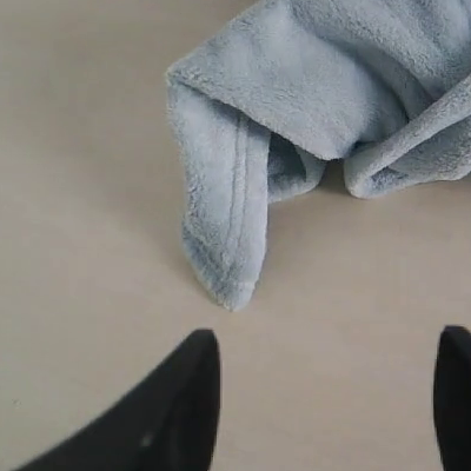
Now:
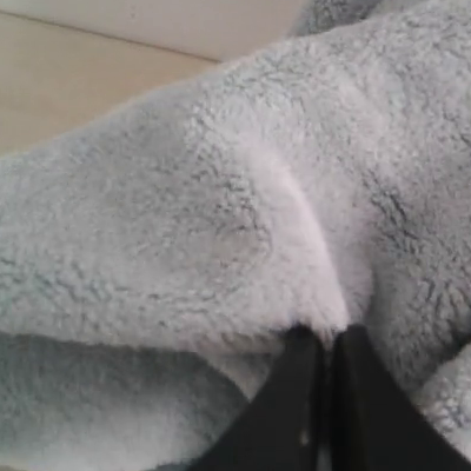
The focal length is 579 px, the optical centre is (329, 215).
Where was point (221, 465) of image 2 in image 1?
on the gripper
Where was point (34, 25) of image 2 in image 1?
out of view
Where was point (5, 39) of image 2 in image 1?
[218, 5]
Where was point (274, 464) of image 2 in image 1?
on the gripper
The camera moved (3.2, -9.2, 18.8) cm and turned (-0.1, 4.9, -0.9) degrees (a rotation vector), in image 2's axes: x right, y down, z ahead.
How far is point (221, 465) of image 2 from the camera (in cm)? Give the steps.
Same point in image 1: it moves with the camera, so can't triangulate
Depth: about 7.0 cm
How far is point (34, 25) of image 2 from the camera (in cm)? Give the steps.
Same point in image 1: out of view, so can't triangulate
Depth: about 30.5 cm
